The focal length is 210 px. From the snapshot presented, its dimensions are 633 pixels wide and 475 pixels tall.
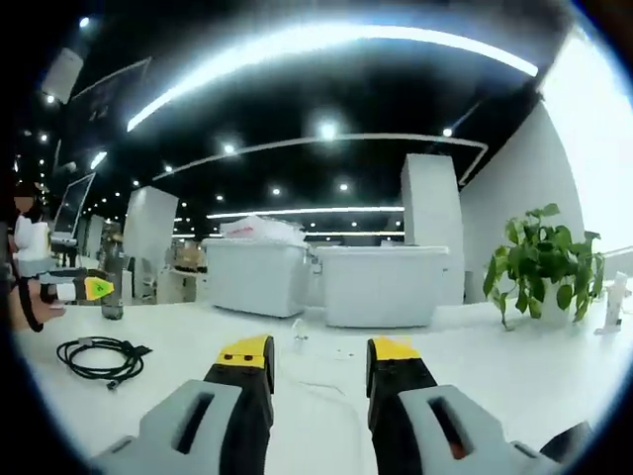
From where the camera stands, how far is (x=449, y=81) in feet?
5.14

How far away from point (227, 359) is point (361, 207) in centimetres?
518.6

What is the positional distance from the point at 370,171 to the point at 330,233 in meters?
2.06

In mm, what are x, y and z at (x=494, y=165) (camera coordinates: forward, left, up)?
(2402, -2691, 1152)

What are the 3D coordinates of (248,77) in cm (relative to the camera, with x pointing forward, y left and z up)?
(181.1, 91.7, 189.2)

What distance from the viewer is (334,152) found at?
343.0 centimetres

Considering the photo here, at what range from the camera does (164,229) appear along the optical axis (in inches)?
157.35

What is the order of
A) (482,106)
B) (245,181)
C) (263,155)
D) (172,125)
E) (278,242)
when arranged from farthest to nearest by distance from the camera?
(245,181)
(263,155)
(172,125)
(482,106)
(278,242)

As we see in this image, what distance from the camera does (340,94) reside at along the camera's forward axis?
212.6 centimetres

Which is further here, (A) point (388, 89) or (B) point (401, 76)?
(A) point (388, 89)

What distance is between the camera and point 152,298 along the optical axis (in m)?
3.10

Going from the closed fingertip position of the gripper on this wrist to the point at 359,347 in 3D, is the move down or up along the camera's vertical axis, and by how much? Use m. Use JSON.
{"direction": "down", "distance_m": 0.191}

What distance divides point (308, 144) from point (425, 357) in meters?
3.46

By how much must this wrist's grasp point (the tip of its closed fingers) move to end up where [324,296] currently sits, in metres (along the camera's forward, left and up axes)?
(0.492, 0.015, -0.124)

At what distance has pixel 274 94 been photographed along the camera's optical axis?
213.4 cm

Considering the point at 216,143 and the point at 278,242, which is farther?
the point at 216,143

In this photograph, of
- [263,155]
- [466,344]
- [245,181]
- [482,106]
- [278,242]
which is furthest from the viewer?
[245,181]

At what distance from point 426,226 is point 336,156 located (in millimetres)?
1984

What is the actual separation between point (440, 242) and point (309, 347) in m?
2.58

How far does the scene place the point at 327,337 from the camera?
0.49 m

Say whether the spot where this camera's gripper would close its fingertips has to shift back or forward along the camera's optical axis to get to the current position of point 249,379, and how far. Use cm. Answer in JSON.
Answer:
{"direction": "back", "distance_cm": 6.6}

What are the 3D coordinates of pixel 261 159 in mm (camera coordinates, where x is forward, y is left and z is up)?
(3640, 1223, 1473)

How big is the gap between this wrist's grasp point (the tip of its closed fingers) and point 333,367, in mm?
255

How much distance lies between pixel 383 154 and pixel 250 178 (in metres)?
2.82

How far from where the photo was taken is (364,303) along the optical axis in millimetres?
588

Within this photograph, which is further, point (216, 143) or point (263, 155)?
point (263, 155)

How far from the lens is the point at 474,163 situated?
2.85 meters
